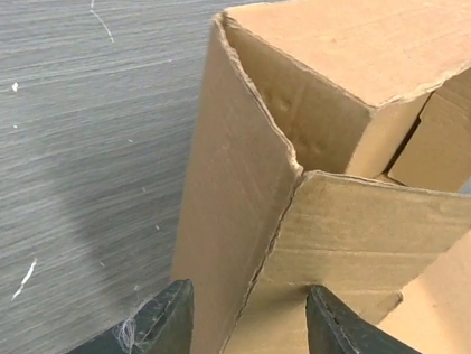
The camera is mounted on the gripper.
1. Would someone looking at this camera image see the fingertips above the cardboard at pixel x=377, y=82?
No
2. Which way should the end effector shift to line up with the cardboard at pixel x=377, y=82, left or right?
Right
